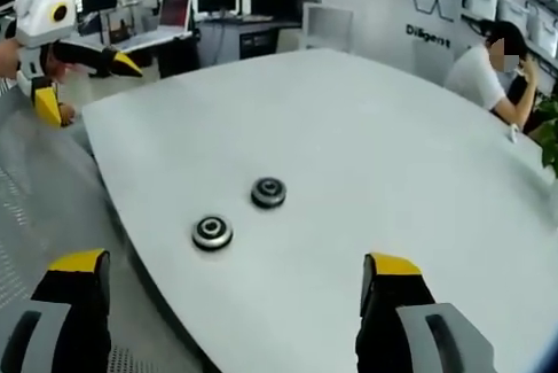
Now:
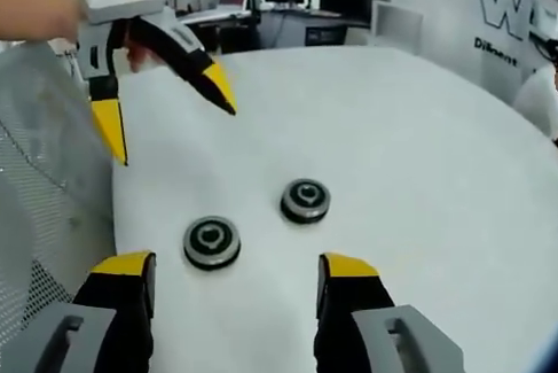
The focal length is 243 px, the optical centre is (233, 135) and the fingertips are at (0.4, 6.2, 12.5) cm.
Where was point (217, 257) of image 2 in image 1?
[218, 241]
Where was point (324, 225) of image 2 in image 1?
[285, 208]
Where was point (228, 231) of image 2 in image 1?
[222, 222]
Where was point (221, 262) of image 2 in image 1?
[221, 244]
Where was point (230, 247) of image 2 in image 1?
[226, 233]
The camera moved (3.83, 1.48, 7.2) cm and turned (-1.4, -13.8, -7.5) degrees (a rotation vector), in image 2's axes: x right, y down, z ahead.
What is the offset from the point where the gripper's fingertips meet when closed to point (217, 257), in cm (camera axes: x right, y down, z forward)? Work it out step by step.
Match in image 1: (218, 241)
Lens distortion: large, but it mostly cancels out here
With the camera's turn undone = (218, 241) rotated by (1.4, 13.8, 7.5) degrees = (263, 236)
Shift in x = 263 − 217 = 46 px
Pixels from centre = 263 − 233 = 30 px
Depth = (focal length × move right − pixels from centre × move ahead) / shift = (243 × 3.83 − 30 × 7.2) / 46 = (930.69 − 216) / 46 = 714.69 / 46 = 15.5 cm
Right of the camera ≈ -1.1 cm
Down from the camera ≈ 8.5 cm
Offset = (right, down, depth) − fingertips = (-1.1, 8.5, 15.5) − (0.4, 6.2, 12.5) = (-1.5, 2.3, 3.0) cm
Would closing now pinch that exact spot? no
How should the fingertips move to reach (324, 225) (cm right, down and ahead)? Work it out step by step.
Match in image 1: (285, 208)
Lens distortion: too large to triangulate
Estimated depth ≈ 18.9 cm
Right of the camera ≈ 7.9 cm
Down from the camera ≈ 7.8 cm
Offset = (right, down, depth) − fingertips = (7.9, 7.8, 18.9) − (0.4, 6.2, 12.5) = (7.5, 1.6, 6.4) cm
Would closing now pinch that exact spot? no
